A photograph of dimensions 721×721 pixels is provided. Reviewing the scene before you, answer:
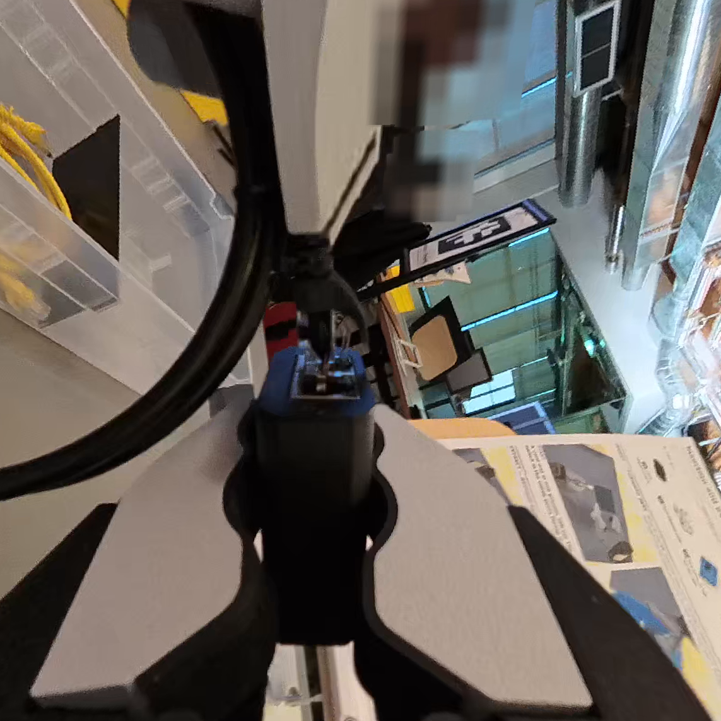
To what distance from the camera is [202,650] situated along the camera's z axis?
6.0cm

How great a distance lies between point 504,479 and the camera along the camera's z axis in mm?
496

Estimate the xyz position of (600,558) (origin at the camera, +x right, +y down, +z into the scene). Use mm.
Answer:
(221, 187, 464)

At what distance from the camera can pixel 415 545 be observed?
8.1cm

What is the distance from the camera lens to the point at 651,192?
4669 millimetres

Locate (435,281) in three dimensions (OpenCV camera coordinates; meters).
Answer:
(0.501, -0.490, 3.746)

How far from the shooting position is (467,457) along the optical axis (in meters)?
0.504

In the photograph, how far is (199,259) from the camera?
1.807 feet

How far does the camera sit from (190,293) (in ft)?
1.740

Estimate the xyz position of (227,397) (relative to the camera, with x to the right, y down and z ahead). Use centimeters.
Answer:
(-16.0, 4.9, 59.5)

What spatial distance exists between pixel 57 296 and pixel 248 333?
0.989ft

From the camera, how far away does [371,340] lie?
3.142 m

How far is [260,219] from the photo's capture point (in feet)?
0.330
